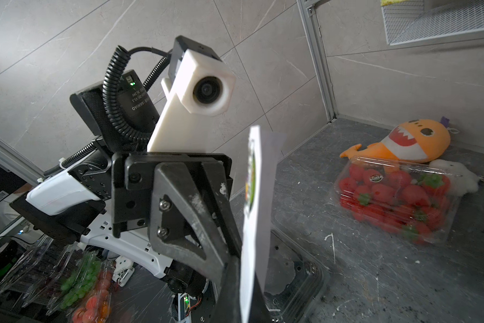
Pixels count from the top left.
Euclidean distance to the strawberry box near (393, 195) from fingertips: 423 mm
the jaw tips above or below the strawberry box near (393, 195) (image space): below
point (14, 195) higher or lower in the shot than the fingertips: higher
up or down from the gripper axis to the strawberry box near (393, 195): down
